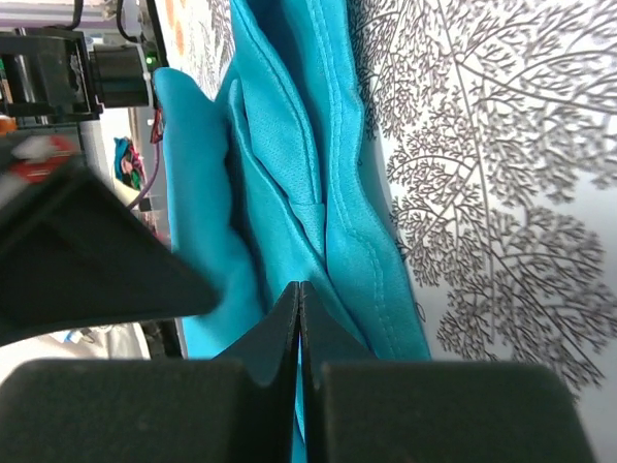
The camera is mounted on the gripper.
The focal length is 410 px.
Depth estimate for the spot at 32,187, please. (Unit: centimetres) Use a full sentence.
The spot at 32,187 has a depth from the camera of 13.5 cm.

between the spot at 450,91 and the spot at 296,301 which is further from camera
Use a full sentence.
Checking the spot at 450,91 against the spot at 296,301, the farther from the camera turns out to be the spot at 296,301.

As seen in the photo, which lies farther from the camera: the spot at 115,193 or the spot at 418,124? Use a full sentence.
In this photo, of the spot at 115,193 and the spot at 418,124, the more distant one is the spot at 115,193.

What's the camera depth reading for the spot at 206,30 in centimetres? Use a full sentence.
In camera coordinates, the spot at 206,30 has a depth of 25.5 cm.

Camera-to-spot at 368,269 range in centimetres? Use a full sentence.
The camera depth at the spot at 368,269 is 12.5 cm.

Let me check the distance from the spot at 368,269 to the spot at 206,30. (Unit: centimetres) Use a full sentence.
Taking depth into account, the spot at 368,269 and the spot at 206,30 are 20.8 cm apart.

